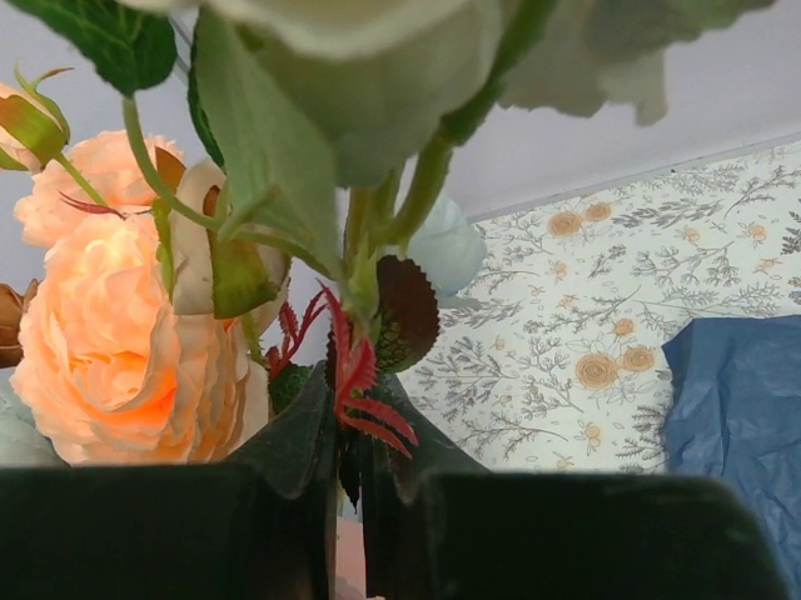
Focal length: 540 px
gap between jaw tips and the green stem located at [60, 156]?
0.116 meters
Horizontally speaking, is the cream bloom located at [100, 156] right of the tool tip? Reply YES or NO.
NO
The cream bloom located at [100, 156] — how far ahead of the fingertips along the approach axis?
0.079 meters
